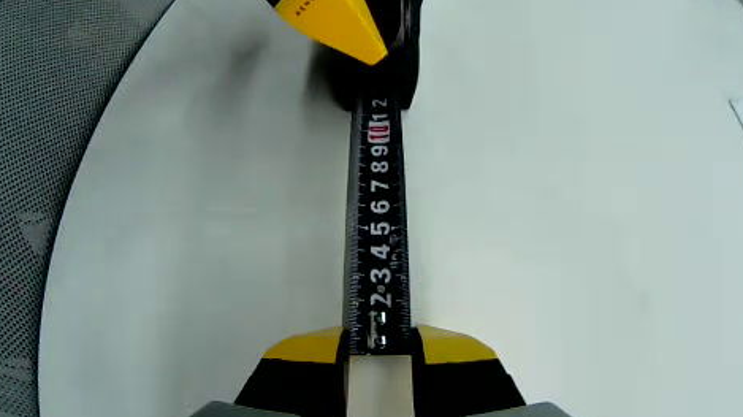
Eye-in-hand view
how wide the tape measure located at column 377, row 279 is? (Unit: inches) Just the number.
0.9
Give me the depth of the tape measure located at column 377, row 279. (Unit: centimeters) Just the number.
11.7
